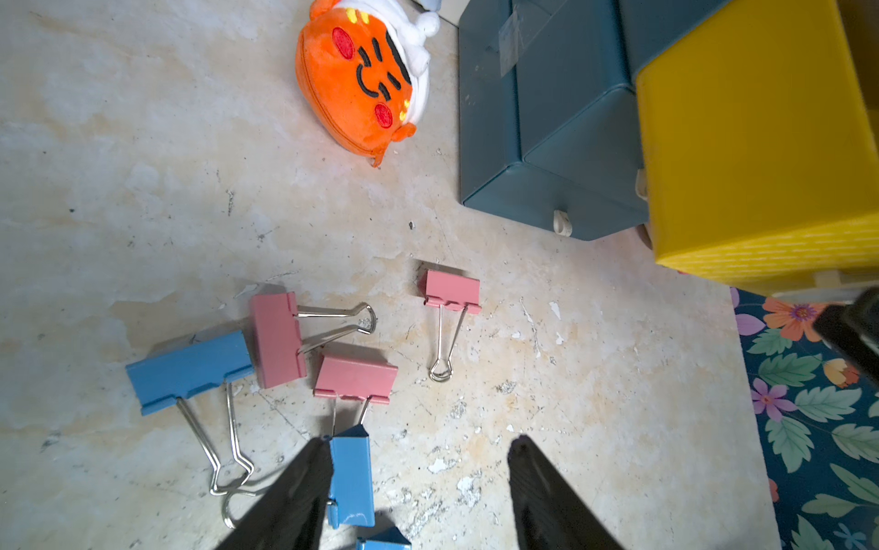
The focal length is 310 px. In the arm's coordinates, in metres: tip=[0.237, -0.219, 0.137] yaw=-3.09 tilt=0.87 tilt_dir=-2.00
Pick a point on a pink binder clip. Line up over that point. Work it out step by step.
Pink binder clip: pixel (356, 378)
Where the gripper would land: (333, 408)
Offset right in the picture ≈ 0.011 m
Offset up in the picture ≈ 0.017 m
Picture right, in the arm's axes = (cos(yaw), sin(yaw)) = (cos(-3.09), sin(-3.09)) = (-0.999, -0.052)
Picture up, in the arm's axes = (-sin(yaw), cos(yaw)) = (0.052, -0.999)
Move = offset right × picture right + offset up × picture up = 0.011 × (-0.999, -0.052) + 0.017 × (0.052, -0.999) = (-0.010, -0.018) m
Goal = tip + move = (0.237, -0.219) + (-0.010, -0.018) = (0.227, -0.237) m
Distance to move = √((-0.010)² + (-0.018)²) = 0.021 m
Lined up before moving (within 0.02 m)? 0.021 ≥ 0.02, so no
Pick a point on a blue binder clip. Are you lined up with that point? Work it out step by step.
Blue binder clip: pixel (351, 475)
Where the gripper would land: (333, 408)
Offset right in the picture ≈ 0.010 m
Offset up in the picture ≈ -0.035 m
Picture right, in the arm's axes = (cos(yaw), sin(yaw)) = (cos(-3.09), sin(-3.09)) = (-0.999, -0.052)
Picture up, in the arm's axes = (-sin(yaw), cos(yaw)) = (0.052, -0.999)
Move = offset right × picture right + offset up × picture up = 0.010 × (-0.999, -0.052) + (-0.035) × (0.052, -0.999) = (-0.012, 0.034) m
Goal = tip + move = (0.237, -0.219) + (-0.012, 0.034) = (0.225, -0.185) m
Distance to move = √((-0.012)² + 0.034²) = 0.036 m
Lined up (within 0.02 m)? 0.036 ≥ 0.02, so no
